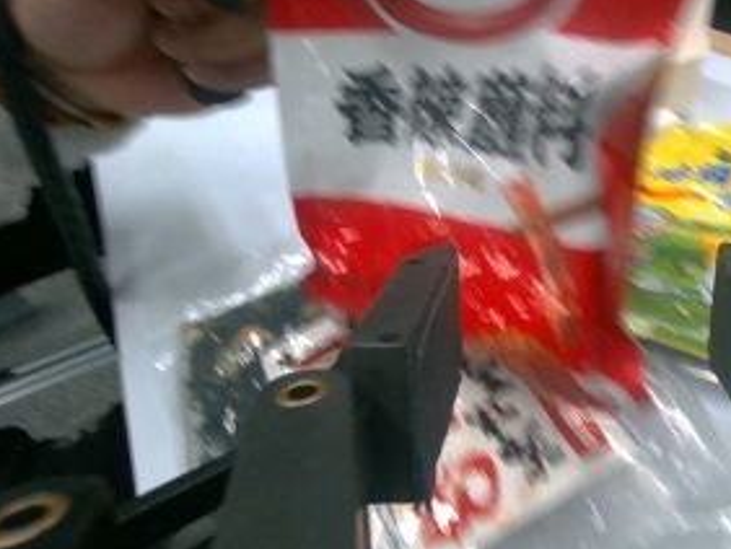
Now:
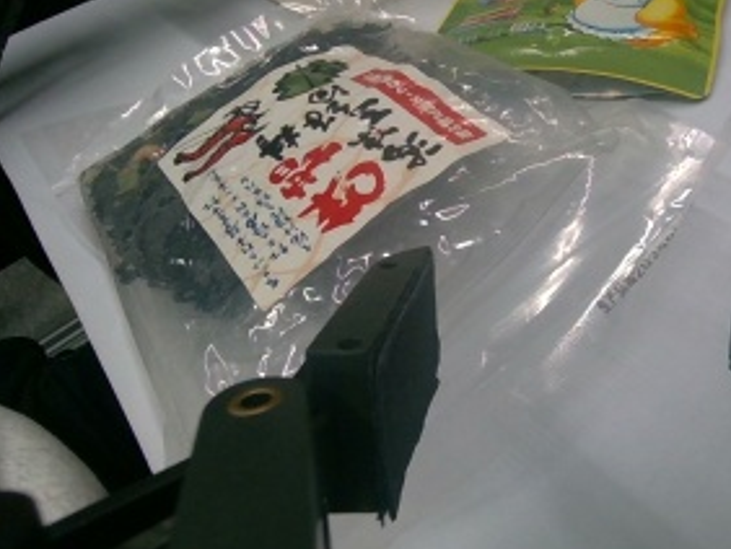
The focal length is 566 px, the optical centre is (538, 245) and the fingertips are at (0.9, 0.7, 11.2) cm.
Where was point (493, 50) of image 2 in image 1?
[618, 306]
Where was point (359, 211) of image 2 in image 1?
[470, 529]
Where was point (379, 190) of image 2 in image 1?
[494, 503]
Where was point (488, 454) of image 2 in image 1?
out of view
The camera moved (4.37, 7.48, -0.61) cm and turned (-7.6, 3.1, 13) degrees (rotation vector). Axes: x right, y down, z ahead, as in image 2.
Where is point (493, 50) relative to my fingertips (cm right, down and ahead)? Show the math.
In image 1: (618, 306)
Lens distortion: small
With the camera's turn undone = (618, 306) rotated by (7.6, -3.1, -13) degrees = (590, 215)
Parallax in y = 215 − 50 = 165 px
Pixels from centre = 215 − 245 = -30 px
Depth = (focal length × move down − pixels from centre × move ahead) / parallax = (566 × 7.48 − (-30) × (-0.61)) / 165 = (4233.68 − 18.3) / 165 = 4215.38 / 165 = 25.5 cm
Right of the camera = (x − centre x) × depth / focal length = (493 − 538) × 25.5 / 566 = -2.0 cm
Down from the camera = (y − centre y) × depth / focal length = (50 − 245) × 25.5 / 566 = -8.8 cm
Offset = (right, down, depth) − fingertips = (-2.0, -8.8, 25.5) − (0.9, 0.7, 11.2) = (-2.9, -9.5, 14.3) cm
If I closed now, would that point be between the fingertips? no
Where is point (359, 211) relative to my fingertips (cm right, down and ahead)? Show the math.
In image 1: (470, 529)
Lens distortion: small
With the camera's turn undone = (470, 529) rotated by (7.6, -3.1, -13) degrees = (498, 453)
Parallax in y = 453 − 211 = 242 px
Pixels from centre = 453 − 245 = 208 px
Depth = (focal length × move down − pixels from centre × move ahead) / parallax = (566 × 7.48 − 208 × (-0.61)) / 242 = (4233.68 − (-126.88)) / 242 = 4360.56 / 242 = 18.0 cm
Right of the camera = (x − centre x) × depth / focal length = (359 − 538) × 18.0 / 566 = -5.7 cm
Down from the camera = (y − centre y) × depth / focal length = (211 − 245) × 18.0 / 566 = -1.1 cm
Offset = (right, down, depth) − fingertips = (-5.7, -1.1, 18.0) − (0.9, 0.7, 11.2) = (-6.6, -1.8, 6.8) cm
If I closed now, would that point be between the fingertips? no
